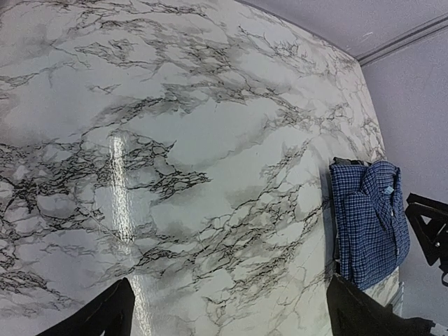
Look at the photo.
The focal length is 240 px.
> Please report the distance between the fingertips and the plaid shirt at (371,220). Roughly is fine.
Approx. 337 mm.
